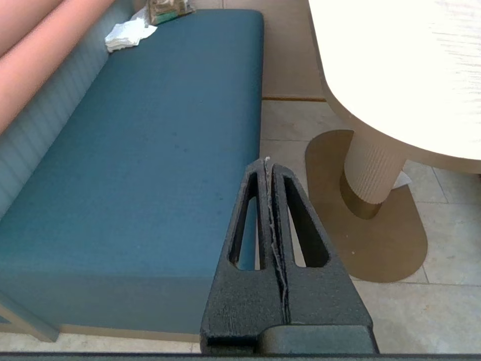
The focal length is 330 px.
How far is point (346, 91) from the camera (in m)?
0.414
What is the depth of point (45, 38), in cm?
69.0
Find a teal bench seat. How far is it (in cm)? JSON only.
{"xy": [100, 251], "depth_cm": 58.6}
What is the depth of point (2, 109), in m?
0.572
